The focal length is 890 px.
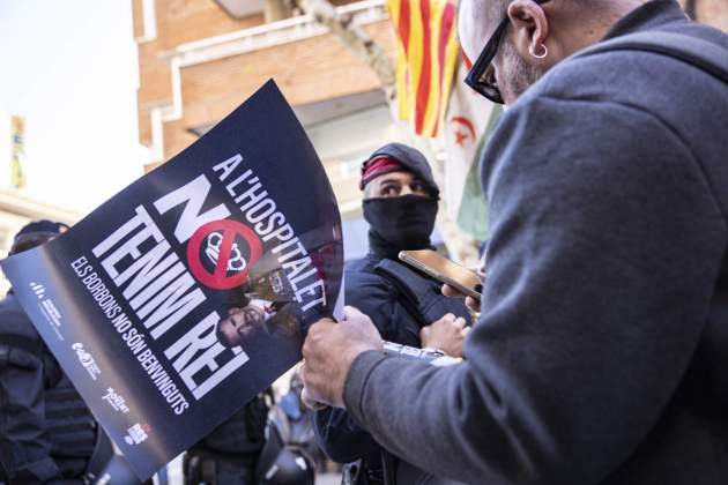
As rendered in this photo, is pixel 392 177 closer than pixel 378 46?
Yes

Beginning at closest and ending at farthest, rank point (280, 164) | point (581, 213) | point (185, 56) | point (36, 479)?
point (581, 213) → point (280, 164) → point (36, 479) → point (185, 56)

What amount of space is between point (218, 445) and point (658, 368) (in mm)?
4767

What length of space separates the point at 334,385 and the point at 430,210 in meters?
1.93

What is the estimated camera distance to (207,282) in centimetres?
160

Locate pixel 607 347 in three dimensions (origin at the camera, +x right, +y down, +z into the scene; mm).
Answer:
(266, 114, 978)

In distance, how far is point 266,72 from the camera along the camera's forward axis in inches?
746

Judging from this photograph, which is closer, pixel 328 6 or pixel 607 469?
pixel 607 469

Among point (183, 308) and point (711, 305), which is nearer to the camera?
point (711, 305)

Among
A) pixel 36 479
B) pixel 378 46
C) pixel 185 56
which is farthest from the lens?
pixel 185 56

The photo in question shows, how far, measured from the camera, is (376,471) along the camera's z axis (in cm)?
265

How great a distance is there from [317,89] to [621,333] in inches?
702

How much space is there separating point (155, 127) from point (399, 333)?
19.2 meters

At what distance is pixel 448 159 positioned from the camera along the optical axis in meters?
7.15

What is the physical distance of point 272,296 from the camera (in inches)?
61.8

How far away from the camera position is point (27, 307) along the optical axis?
1.73 metres

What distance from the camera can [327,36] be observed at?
1864 centimetres

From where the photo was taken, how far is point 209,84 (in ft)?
64.0

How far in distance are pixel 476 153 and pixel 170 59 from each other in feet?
49.6

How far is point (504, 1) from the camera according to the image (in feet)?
4.58

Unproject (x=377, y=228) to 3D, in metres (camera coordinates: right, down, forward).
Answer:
(0.05, -0.05, 3.14)

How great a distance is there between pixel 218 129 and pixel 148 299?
34 cm

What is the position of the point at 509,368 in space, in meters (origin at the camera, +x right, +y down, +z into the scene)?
(0.16, 0.14, 1.01)
